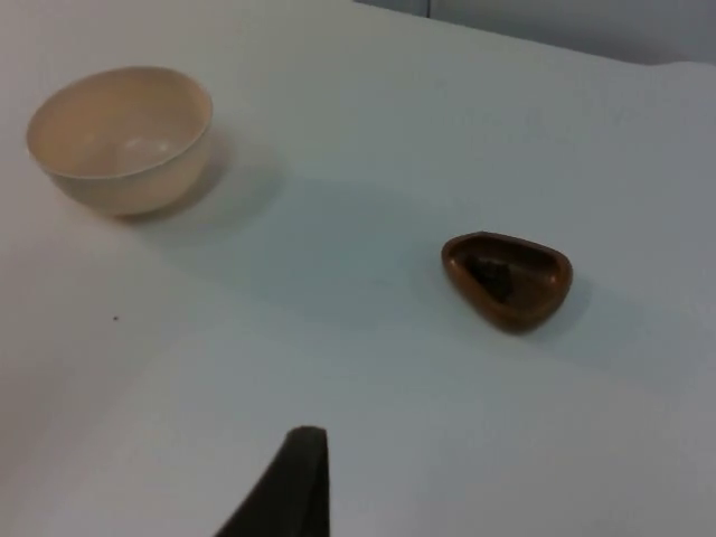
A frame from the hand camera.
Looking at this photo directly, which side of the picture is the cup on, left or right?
right

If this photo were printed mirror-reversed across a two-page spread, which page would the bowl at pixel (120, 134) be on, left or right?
right

